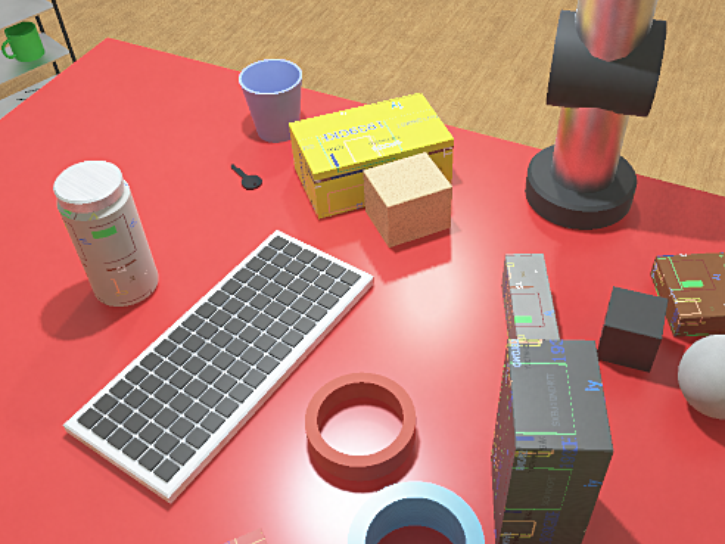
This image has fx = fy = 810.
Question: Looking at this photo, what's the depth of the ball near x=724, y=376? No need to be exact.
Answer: 26 inches.

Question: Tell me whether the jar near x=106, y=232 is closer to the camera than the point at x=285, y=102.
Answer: Yes.

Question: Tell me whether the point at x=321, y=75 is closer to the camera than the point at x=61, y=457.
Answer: No.

